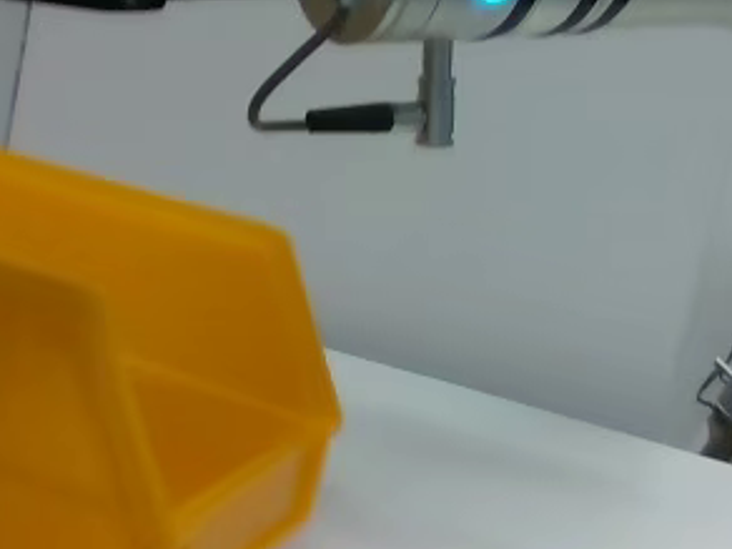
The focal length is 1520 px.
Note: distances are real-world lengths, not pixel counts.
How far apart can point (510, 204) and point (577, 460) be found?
0.167 meters

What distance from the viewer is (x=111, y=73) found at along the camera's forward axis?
34.41 inches

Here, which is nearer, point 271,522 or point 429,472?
point 271,522

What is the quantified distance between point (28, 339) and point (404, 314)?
1.556 feet

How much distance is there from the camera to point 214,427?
54.0 cm

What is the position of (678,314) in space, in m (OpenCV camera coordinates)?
(0.170, 0.021, 0.860)

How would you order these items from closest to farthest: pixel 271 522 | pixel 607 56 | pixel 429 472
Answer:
pixel 271 522, pixel 429 472, pixel 607 56

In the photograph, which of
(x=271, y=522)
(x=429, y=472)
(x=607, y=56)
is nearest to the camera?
(x=271, y=522)

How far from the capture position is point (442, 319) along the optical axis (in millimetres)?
878

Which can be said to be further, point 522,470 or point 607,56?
point 607,56

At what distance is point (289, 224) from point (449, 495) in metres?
0.254

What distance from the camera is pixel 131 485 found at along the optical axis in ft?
1.373

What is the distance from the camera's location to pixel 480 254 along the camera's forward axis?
0.867 m

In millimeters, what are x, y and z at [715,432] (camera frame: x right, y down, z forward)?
(471, 212, 2144)

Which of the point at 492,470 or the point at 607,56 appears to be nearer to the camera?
the point at 492,470

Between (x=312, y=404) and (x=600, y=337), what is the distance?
36.4 cm

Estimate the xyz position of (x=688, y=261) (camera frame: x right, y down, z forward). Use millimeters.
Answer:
(175, -8, 853)

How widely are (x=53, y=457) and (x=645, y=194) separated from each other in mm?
494

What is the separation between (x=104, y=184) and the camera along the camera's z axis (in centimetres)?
55.2

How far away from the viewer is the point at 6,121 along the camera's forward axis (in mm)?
883

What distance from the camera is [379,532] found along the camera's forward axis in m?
0.614

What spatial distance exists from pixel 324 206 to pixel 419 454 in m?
0.208

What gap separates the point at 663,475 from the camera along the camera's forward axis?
0.761 metres
